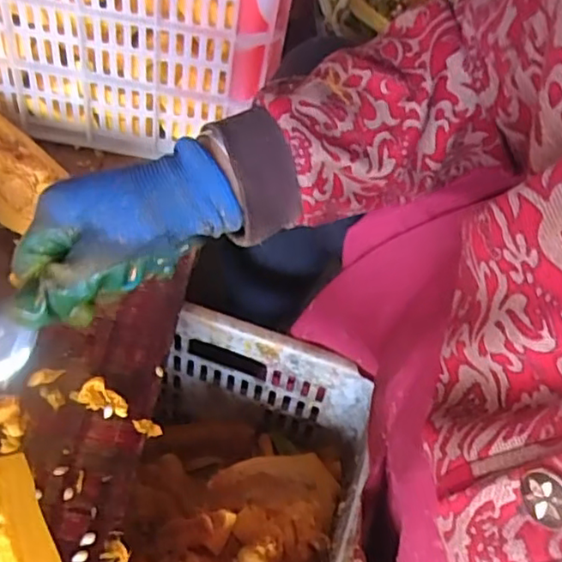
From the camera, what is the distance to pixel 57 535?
0.435m

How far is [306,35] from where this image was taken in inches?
46.87

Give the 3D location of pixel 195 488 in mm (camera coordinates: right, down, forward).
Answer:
(-95, 226, 680)

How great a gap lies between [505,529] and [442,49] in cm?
26.2

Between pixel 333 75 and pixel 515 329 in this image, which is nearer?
pixel 515 329

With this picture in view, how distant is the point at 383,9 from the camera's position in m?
1.195

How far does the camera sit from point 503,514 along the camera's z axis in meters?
0.198

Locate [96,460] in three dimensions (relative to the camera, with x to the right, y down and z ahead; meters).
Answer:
(-0.146, 0.142, 0.486)

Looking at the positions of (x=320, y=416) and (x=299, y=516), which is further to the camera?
(x=320, y=416)

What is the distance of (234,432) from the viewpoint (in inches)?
29.51

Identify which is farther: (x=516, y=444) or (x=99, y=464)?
(x=99, y=464)

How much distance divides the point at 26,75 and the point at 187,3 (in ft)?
0.702

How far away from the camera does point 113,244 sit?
0.328 m

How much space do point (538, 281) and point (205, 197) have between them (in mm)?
193

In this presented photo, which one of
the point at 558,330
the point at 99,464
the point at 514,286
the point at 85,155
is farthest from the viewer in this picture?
the point at 85,155

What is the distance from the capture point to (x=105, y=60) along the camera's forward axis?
2.248 feet

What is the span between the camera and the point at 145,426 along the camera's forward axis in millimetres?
516

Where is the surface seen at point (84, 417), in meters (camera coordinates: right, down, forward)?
(-0.164, 0.113, 0.512)

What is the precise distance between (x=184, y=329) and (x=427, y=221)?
0.284m

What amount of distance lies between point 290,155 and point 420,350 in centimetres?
14.6

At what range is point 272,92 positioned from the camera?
1.207 ft

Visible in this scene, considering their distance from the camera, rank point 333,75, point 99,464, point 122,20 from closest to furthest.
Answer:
point 333,75, point 99,464, point 122,20

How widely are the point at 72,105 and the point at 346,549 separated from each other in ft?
1.862
